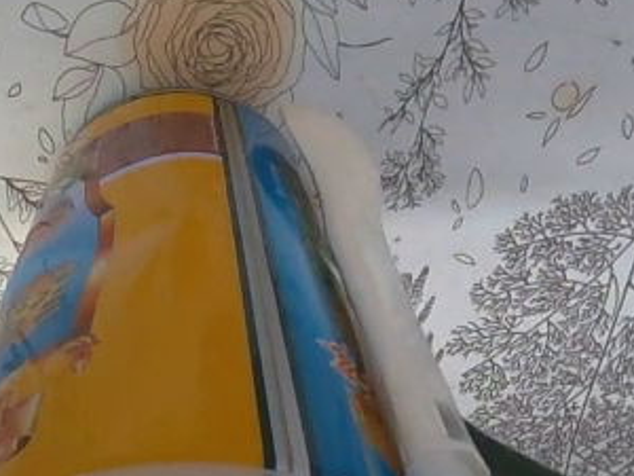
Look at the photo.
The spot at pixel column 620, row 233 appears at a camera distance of 9.7 in.
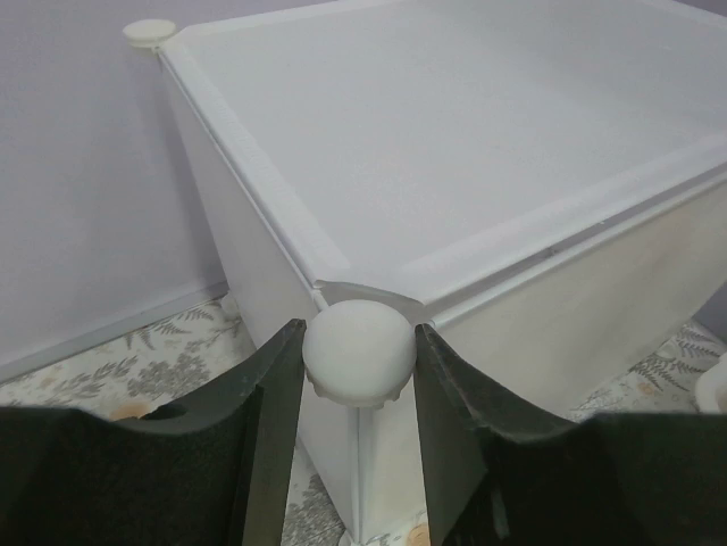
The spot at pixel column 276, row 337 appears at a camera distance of 5.1 in.
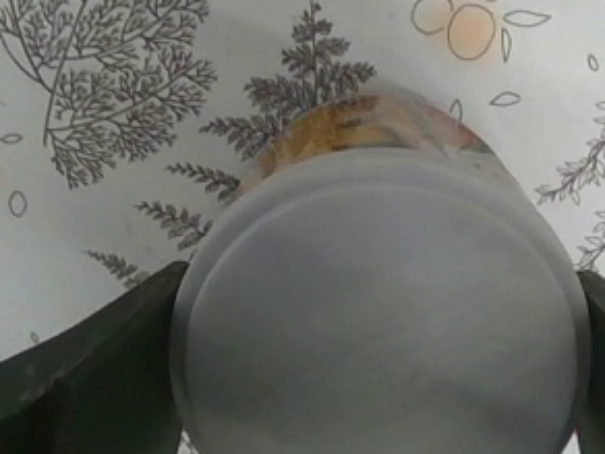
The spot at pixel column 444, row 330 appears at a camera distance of 4.4 in.
